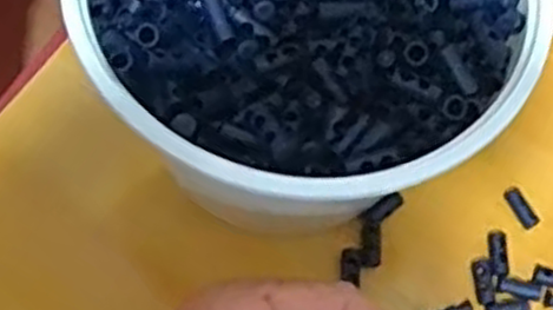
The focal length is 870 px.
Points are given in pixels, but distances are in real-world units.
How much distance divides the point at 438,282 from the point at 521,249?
41 millimetres

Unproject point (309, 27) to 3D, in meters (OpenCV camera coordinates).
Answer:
(0.011, -0.044, 0.299)

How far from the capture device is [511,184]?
1.297ft

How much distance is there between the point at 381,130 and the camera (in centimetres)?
28.9

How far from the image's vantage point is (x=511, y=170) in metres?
0.399

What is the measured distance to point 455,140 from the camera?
28.3cm

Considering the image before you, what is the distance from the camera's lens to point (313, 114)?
11.48 inches

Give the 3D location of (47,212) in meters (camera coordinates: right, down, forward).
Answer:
(-0.099, 0.025, 0.374)

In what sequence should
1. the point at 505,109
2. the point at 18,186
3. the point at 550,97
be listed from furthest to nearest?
the point at 550,97
the point at 18,186
the point at 505,109

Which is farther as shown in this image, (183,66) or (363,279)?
(363,279)

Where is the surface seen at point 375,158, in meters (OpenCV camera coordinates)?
(0.032, 0.001, 0.282)

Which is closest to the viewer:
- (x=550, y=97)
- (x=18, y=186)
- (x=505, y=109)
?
(x=505, y=109)

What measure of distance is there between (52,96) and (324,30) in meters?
0.147

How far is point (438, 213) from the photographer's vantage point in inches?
15.27

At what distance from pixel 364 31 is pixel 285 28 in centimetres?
2.7

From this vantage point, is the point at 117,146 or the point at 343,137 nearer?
the point at 343,137

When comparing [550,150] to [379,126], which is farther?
[550,150]

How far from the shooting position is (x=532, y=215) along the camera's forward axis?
39.0 cm

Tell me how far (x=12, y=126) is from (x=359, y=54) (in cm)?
17.1

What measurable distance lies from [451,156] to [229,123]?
0.073 meters

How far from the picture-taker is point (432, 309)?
37.1 cm

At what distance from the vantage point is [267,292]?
0.289m

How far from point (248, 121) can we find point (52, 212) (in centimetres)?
13.0
